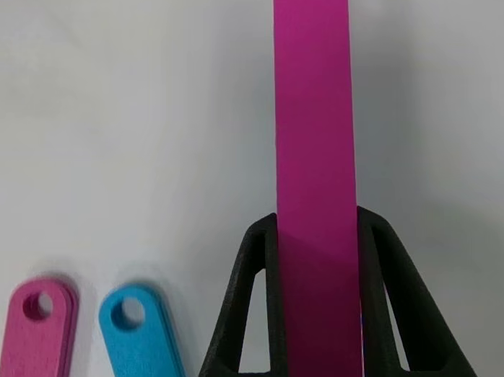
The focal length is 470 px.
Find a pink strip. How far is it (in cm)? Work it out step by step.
Location: (316, 163)
Edges: (276, 218), (357, 215)
Size in the image = sqrt((357 - 276)^2 + (218 - 215)^2) = 81 px
Actual size ≈ 2.0 cm
Distance = focal length * actual size / size in the image = 470 * 2.0 / 81 = 11.6 cm
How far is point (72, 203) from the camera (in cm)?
14.9
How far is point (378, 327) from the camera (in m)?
0.096
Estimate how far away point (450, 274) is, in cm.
14.7
